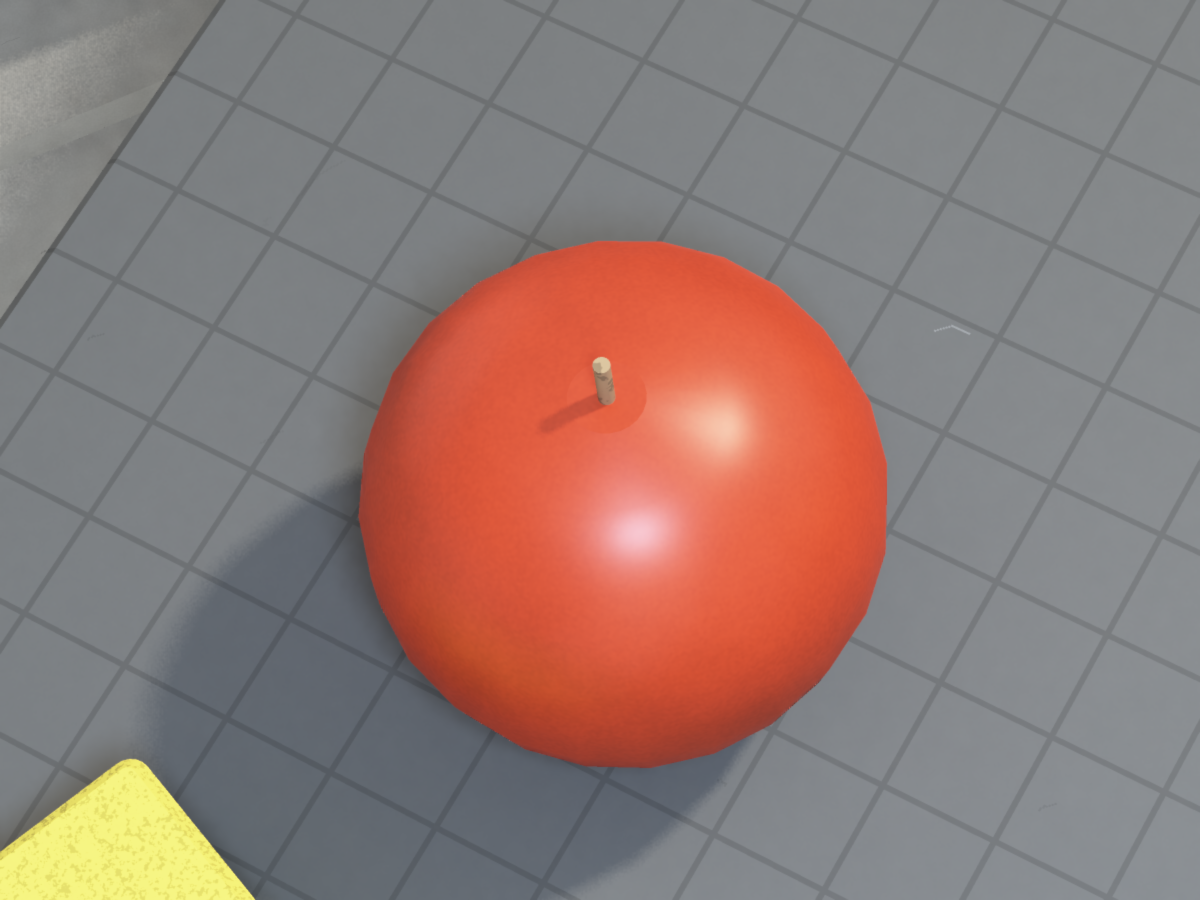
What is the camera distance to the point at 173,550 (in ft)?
2.01

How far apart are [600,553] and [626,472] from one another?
0.01m

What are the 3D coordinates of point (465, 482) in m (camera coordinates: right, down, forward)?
(-0.019, 0.005, 0.540)

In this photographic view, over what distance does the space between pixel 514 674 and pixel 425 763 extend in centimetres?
5.5

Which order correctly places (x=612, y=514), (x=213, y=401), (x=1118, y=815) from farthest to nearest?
(x=213, y=401), (x=1118, y=815), (x=612, y=514)

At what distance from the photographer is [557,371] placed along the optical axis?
54.1cm

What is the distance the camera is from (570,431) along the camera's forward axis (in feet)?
1.76

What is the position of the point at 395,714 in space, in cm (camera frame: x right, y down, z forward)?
(-3.2, 4.1, 59.8)

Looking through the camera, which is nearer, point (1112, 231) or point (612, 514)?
point (612, 514)

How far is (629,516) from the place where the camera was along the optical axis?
53.3 cm

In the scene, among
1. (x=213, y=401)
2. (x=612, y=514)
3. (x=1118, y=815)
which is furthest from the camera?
(x=213, y=401)

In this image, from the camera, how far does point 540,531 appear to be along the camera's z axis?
535 mm

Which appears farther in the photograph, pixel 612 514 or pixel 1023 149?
pixel 1023 149

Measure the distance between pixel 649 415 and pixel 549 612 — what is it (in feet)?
0.10

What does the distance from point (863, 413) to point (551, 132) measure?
0.348 ft

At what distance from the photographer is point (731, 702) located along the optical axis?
548 mm

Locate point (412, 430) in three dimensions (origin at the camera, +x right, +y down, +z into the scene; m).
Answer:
(-0.027, -0.003, 0.550)

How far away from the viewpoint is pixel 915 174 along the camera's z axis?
2.074 ft

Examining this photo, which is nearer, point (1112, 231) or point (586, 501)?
point (586, 501)

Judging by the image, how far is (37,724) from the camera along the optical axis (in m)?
0.60

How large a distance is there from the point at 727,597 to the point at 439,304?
0.11 m

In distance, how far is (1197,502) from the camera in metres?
0.60

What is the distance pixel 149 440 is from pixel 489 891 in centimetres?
9.7
